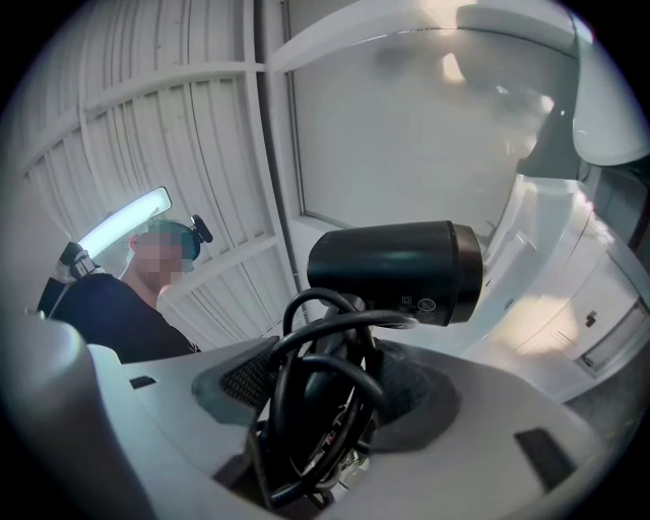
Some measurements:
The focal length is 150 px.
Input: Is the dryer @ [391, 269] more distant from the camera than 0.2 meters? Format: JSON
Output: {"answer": false}
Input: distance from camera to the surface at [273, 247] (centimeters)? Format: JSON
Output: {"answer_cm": 185.9}
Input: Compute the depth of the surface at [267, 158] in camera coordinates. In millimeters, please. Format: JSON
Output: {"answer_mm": 1351}
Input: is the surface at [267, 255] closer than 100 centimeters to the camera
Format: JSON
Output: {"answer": false}
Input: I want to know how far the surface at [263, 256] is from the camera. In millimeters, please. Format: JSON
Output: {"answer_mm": 1809}
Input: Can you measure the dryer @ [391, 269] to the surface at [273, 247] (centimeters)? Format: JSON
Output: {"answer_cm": 189.7}
